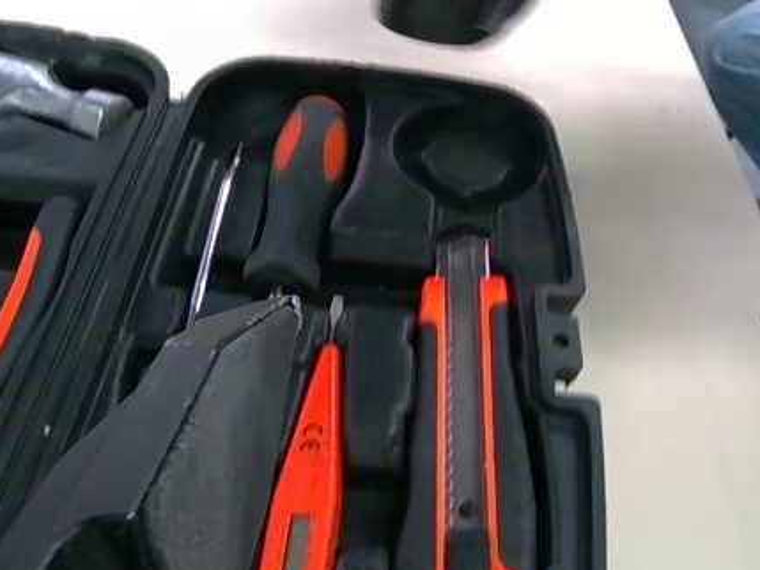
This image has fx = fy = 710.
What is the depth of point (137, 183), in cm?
22.9
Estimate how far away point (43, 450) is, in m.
0.173
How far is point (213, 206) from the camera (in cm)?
24.2
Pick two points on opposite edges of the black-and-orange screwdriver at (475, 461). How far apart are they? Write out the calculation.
Physical size ≈ 3.3 cm
Endpoints: (409, 455), (527, 467)
Size in pixels = √((527 − 409)² + (467 − 455)²) = 119 px
